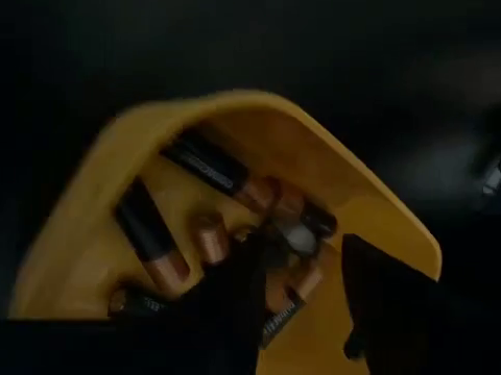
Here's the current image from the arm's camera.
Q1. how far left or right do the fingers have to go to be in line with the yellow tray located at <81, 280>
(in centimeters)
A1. 7.4 to the left

